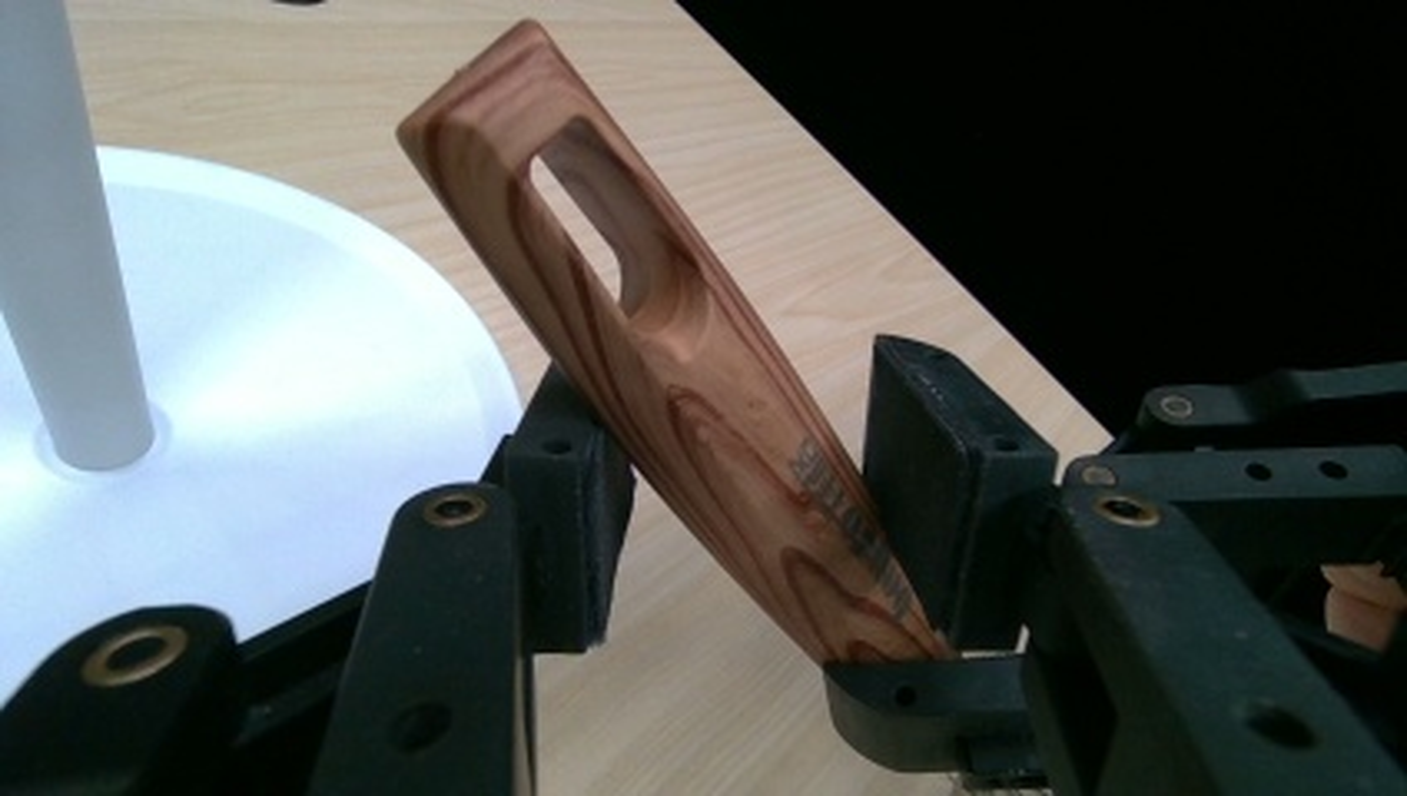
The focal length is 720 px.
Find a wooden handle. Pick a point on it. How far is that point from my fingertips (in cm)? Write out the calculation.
Where the fingertips would meet: pixel (767, 411), depth: about 11.2 cm
Wooden handle: pixel (665, 356), depth: about 8.6 cm
Forward = object depth - fingertip depth = 8.6 - 11.2 = -2.6 cm
Right of the fingertips: about -1.4 cm
Down from the fingertips: about -0.7 cm
Distance = sqrt(forward^2 + right^2 + down^2) = sqrt((-2.6)^2 + (-1.4)^2 + (-0.7)^2) = 3.0 cm
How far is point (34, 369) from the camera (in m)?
0.146
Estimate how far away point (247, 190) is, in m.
0.234
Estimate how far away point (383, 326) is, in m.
0.226
